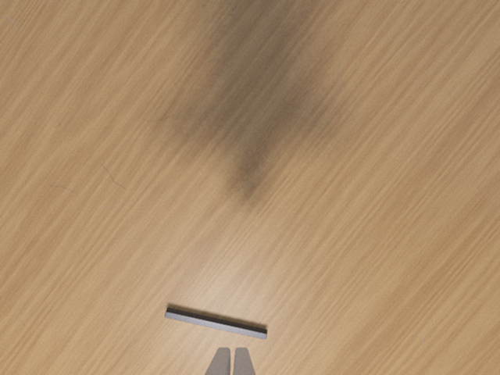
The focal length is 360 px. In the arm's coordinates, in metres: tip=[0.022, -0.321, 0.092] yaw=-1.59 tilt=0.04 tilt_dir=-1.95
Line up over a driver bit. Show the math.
Driver bit: pixel (216, 323)
Going straight down, the gripper lands at: (236, 280)
Gap right in the picture ~ -0.015 m
Gap up in the picture ~ -0.030 m
Picture right, in the arm's axes = (cos(yaw), sin(yaw)) = (cos(-1.59), sin(-1.59)) = (-0.019, -1.000)
Picture up, in the arm's axes = (-sin(yaw), cos(yaw)) = (1.000, -0.019)
Move = gap right * picture right + gap up * picture up = -0.015 * (-0.019, -1.000) + (-0.030) * (1.000, -0.019) = (-0.030, 0.016) m
New position = tip + move = (0.022, -0.321) + (-0.030, 0.016) = (-0.008, -0.305) m
Length of the move = sqrt((-0.030)**2 + 0.016**2) = 0.034 m
Lined up to begin with (within 0.02 m)? 0.034 >= 0.02, so no
